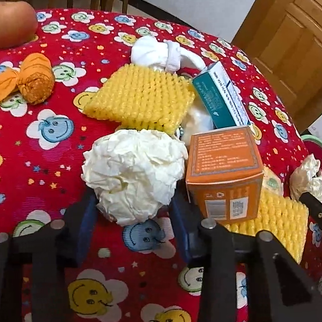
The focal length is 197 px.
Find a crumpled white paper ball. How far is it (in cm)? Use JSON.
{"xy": [135, 171], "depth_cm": 9.8}
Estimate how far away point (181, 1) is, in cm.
146.2
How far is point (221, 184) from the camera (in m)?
0.092
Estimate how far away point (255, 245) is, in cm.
6.2
